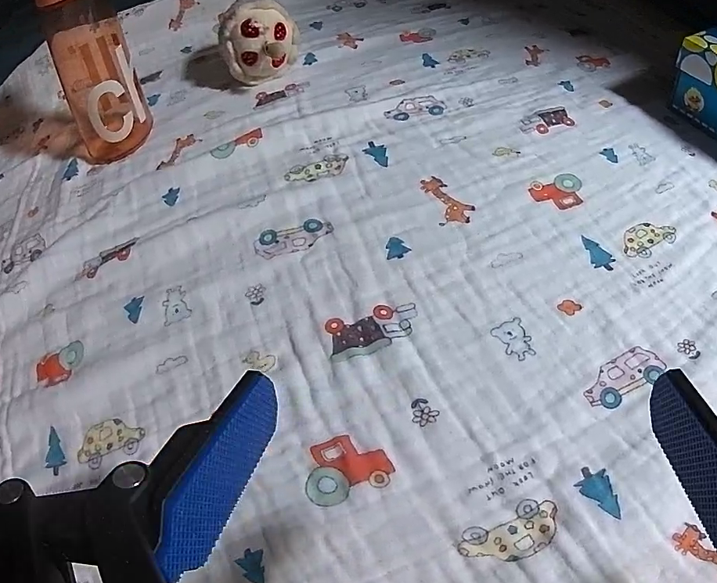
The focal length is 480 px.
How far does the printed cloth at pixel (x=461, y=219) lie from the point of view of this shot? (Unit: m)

0.322

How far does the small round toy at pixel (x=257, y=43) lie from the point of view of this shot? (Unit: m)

0.405

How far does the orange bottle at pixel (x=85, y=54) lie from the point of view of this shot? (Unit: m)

0.323

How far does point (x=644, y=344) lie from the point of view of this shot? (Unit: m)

0.247

